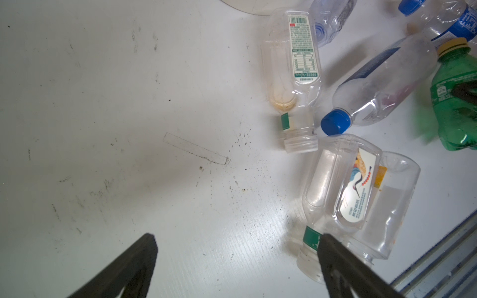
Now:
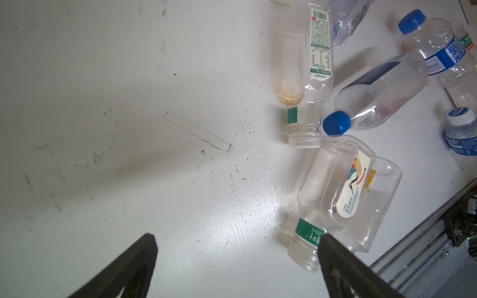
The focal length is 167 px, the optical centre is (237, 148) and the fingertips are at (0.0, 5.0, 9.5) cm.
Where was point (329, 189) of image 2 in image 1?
[331, 192]
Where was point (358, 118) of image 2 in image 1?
[358, 113]
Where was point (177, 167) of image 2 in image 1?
[178, 185]
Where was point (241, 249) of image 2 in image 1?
[248, 261]
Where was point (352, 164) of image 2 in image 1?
[353, 164]
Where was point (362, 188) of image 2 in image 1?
[370, 188]
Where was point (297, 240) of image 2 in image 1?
[305, 249]
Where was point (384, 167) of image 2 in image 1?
[398, 163]
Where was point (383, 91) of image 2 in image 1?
[381, 81]
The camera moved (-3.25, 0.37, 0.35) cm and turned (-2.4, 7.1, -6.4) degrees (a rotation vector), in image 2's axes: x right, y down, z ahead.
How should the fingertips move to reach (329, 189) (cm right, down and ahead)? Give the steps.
Same point in image 1: (331, 192)
Lens distortion: small
Corrected for the turn = (331, 192) rotated by (2.4, -7.1, 6.4) degrees = (300, 191)
Shift in x = 300 - 329 = -29 px
Pixels from centre = 300 - 237 = 63 px
Depth = (focal length · move right - pixels from centre · move ahead) / shift = (167 · (-3.25) - 63 · 0.35) / (-29) = (-542.75 - 22.05) / (-29) = -564.8 / (-29) = 19.5 cm
Right of the camera ≈ 10.7 cm
Down from the camera ≈ 4.5 cm
From the fingertips = (right, down, depth) - fingertips = (10.7, 4.5, 19.5) - (0.0, 5.0, 9.5) = (10.7, -0.5, 10.0) cm
Would closing now pinch that exact spot? no
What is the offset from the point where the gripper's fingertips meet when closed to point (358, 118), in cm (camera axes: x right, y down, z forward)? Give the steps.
Same point in image 1: (358, 113)
Lens distortion: small
Corrected for the turn = (358, 113) rotated by (2.4, -7.1, 6.4) degrees = (333, 120)
Shift in x = 333 - 358 = -25 px
Pixels from centre = 333 - 237 = 96 px
Depth = (focal length · move right - pixels from centre · move ahead) / shift = (167 · (-3.25) - 96 · 0.35) / (-25) = (-542.75 - 33.6) / (-25) = -576.35 / (-25) = 23.1 cm
Right of the camera ≈ 16.7 cm
Down from the camera ≈ -3.9 cm
From the fingertips = (right, down, depth) - fingertips = (16.7, -3.9, 23.1) - (0.0, 5.0, 9.5) = (16.7, -8.9, 13.6) cm
Would closing now pinch that exact spot? no
